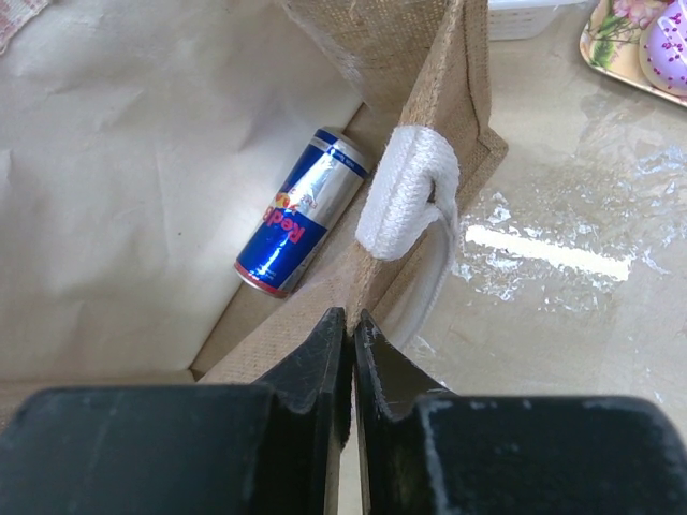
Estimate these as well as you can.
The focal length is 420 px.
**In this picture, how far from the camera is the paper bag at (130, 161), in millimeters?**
roughly 273 mm

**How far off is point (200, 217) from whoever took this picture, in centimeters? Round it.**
roughly 33 cm

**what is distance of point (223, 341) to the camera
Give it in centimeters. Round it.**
roughly 39 cm

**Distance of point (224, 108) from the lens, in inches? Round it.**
roughly 11 in

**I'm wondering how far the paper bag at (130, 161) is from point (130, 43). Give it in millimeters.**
roughly 75 mm

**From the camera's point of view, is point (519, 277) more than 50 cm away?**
no

